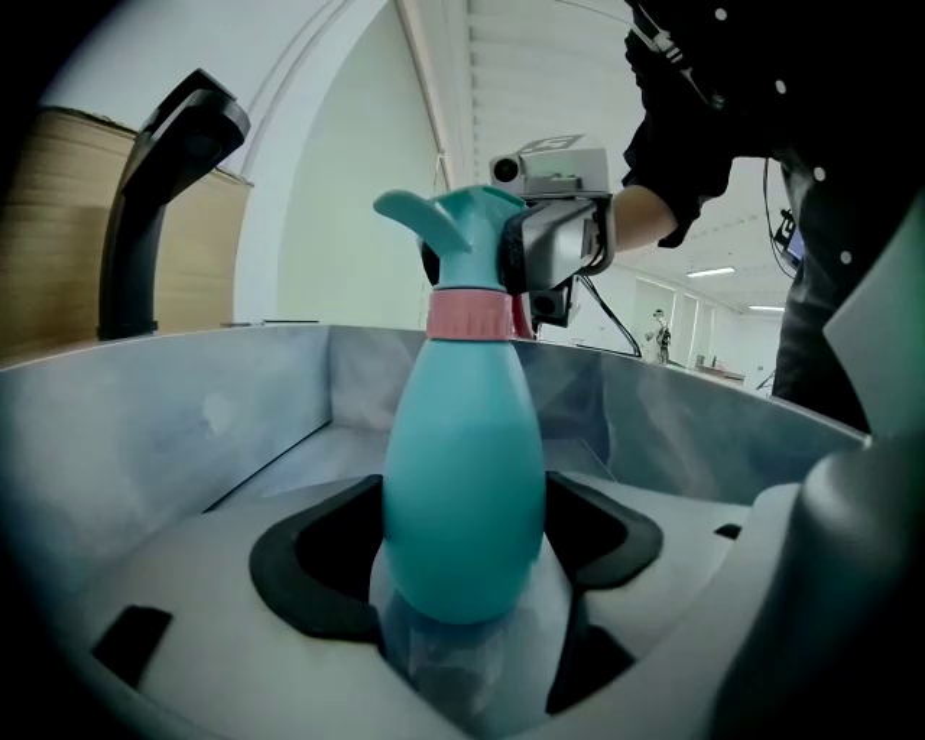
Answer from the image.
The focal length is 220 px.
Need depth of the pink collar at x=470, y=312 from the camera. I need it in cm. 8.3 centimeters
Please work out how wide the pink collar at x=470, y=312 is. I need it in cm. 2.1 centimeters
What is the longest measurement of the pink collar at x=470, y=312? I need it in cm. 3.5 centimeters
